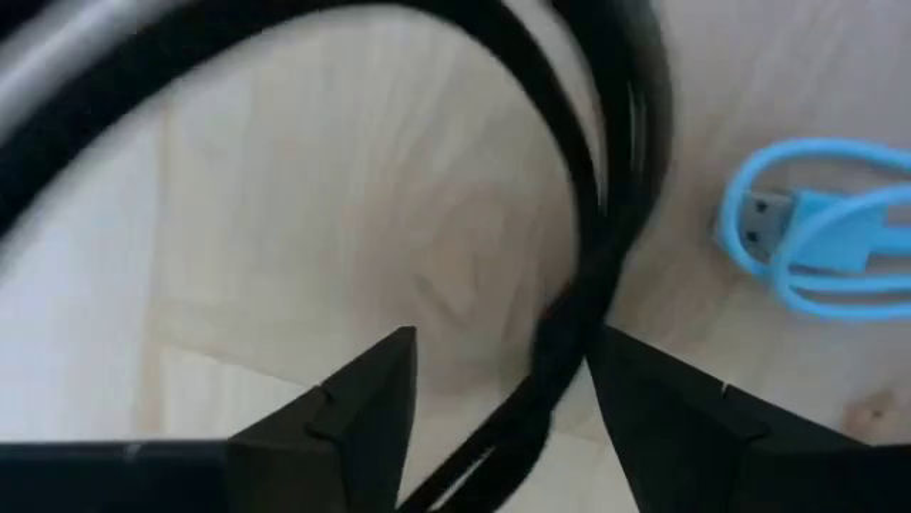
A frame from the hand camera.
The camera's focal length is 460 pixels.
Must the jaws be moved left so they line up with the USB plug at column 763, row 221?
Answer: nope
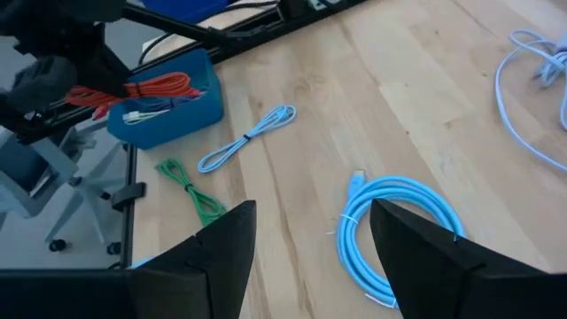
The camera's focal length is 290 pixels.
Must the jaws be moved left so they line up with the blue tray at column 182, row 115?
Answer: yep
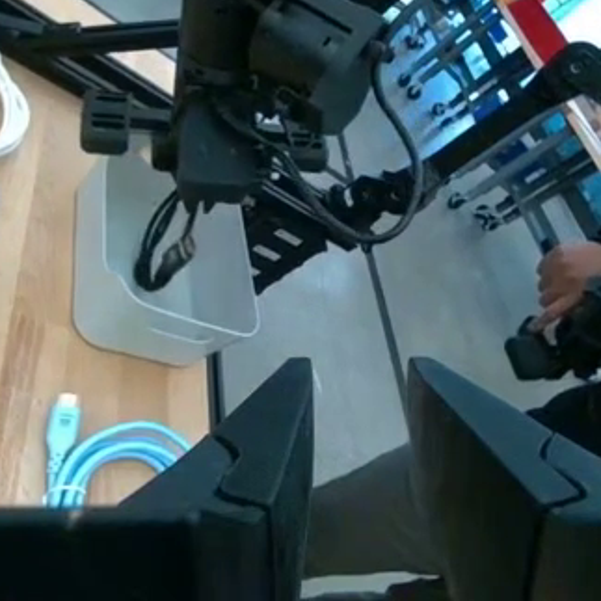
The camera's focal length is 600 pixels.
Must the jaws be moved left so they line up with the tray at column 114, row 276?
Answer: yep
